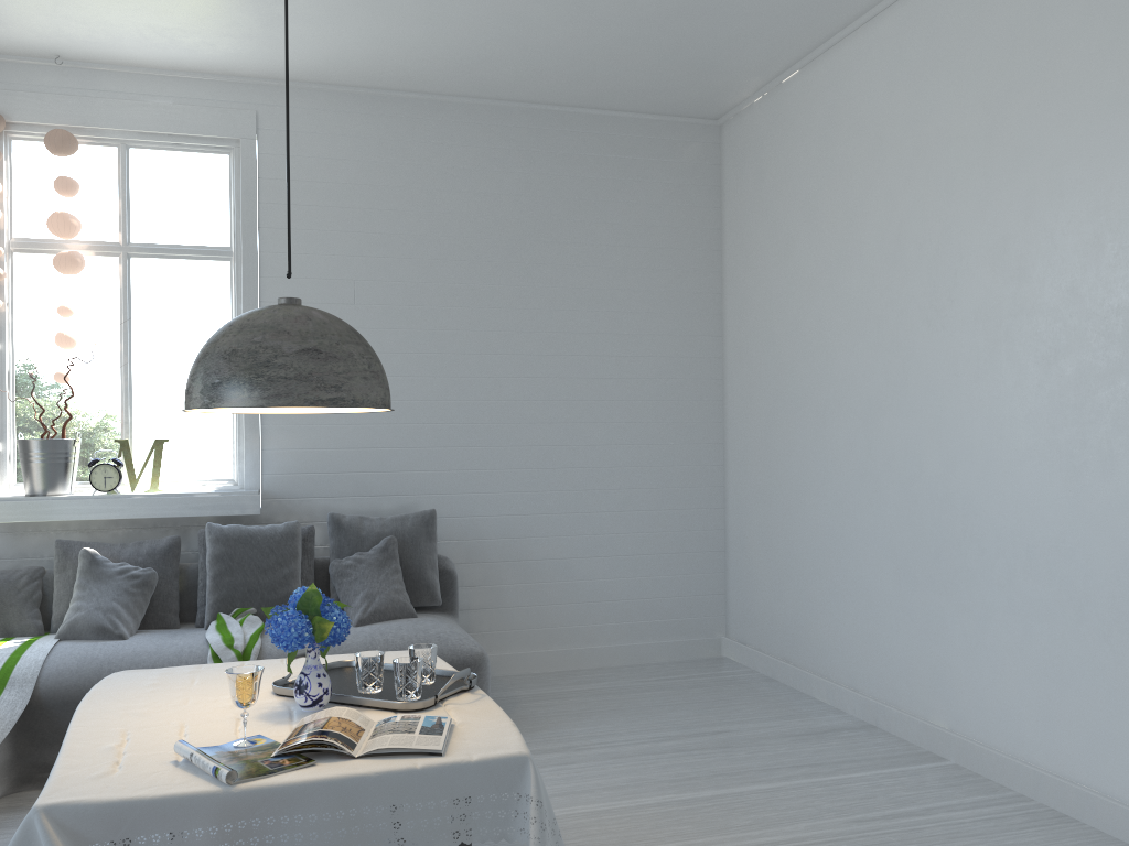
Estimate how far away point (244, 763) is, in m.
2.373
